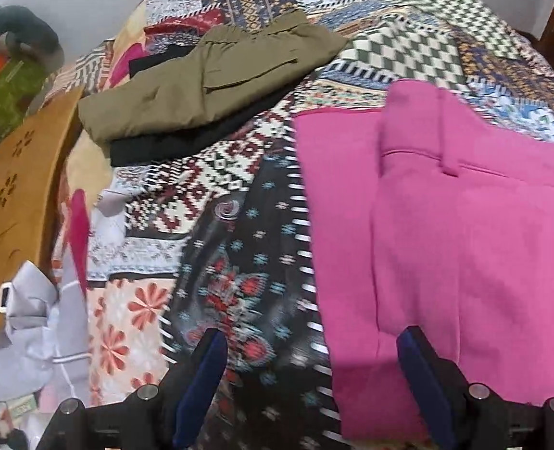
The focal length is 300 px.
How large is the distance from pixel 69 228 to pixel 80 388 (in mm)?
173

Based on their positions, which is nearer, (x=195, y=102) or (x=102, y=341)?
(x=102, y=341)

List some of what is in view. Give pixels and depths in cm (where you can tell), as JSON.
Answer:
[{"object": "brown board", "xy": [18, 206]}, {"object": "black garment", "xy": [178, 144], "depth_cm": 32.5}, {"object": "patchwork bedspread", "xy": [255, 256], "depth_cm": 16.9}]

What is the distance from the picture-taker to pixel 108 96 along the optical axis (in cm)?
34.3

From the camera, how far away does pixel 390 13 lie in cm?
26.7

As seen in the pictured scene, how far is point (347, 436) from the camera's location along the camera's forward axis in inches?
3.52

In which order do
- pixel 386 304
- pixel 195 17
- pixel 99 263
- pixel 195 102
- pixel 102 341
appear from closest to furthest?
1. pixel 386 304
2. pixel 102 341
3. pixel 99 263
4. pixel 195 102
5. pixel 195 17

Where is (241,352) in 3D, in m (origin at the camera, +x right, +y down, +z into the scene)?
(-0.019, 0.063, 0.138)

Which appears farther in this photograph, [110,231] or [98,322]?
[110,231]

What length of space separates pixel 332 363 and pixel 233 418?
60 mm

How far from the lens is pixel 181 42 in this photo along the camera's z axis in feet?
1.441

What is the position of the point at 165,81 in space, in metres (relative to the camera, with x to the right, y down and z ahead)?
(-0.156, -0.197, 0.349)

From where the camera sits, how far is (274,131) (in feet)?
0.855

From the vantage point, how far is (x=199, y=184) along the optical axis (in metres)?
0.291

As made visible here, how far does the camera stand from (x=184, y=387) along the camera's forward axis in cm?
7.4

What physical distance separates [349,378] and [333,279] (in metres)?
0.046

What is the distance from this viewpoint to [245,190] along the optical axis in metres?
0.235

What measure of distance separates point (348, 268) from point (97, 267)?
0.250m
